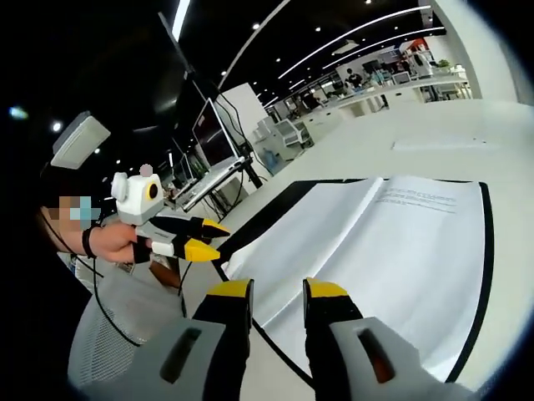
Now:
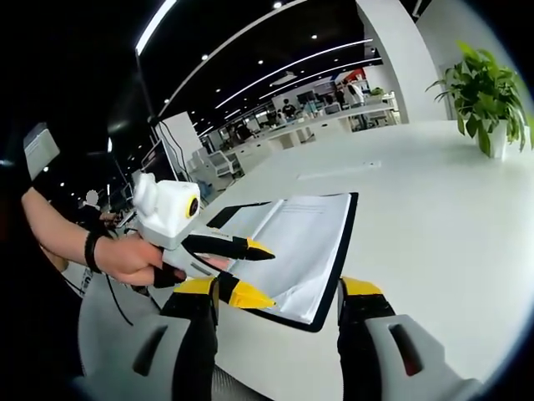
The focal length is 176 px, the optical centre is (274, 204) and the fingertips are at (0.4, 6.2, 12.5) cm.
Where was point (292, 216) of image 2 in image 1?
[409, 212]
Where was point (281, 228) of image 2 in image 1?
[397, 228]
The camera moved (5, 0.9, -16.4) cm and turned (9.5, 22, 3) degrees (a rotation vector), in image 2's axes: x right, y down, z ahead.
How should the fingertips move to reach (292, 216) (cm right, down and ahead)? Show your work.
Same point in image 1: (409, 212)
Lens distortion: too large to triangulate
Depth by eye: about 39.0 cm
Right of the camera = (x - centre x) * depth / focal length = (292 - 274) * 39.0 / 176 = 4.0 cm
Down from the camera = (y - centre y) * depth / focal length = (216 - 204) * 39.0 / 176 = 2.7 cm
From the fingertips = (right, down, depth) - fingertips = (4.0, 2.7, 39.0) - (0.4, 6.2, 12.5) = (3.6, -3.5, 26.5) cm
Between the fingers? no
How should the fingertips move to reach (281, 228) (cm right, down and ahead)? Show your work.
Same point in image 1: (397, 228)
Lens distortion: too large to triangulate
Depth by eye: about 36.7 cm
Right of the camera = (x - centre x) * depth / focal length = (281 - 274) * 36.7 / 176 = 1.5 cm
Down from the camera = (y - centre y) * depth / focal length = (228 - 204) * 36.7 / 176 = 5.0 cm
From the fingertips = (right, down, depth) - fingertips = (1.5, 5.0, 36.7) - (0.4, 6.2, 12.5) = (1.1, -1.2, 24.2) cm
Between the fingers? no
